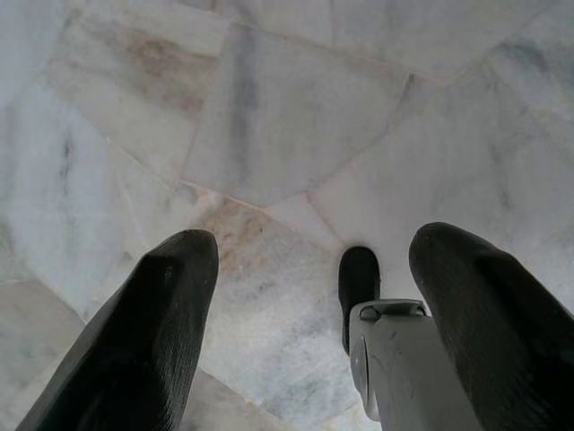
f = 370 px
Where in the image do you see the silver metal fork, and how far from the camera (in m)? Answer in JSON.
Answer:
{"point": null, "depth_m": null}
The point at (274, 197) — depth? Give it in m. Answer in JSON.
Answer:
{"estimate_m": 0.672}
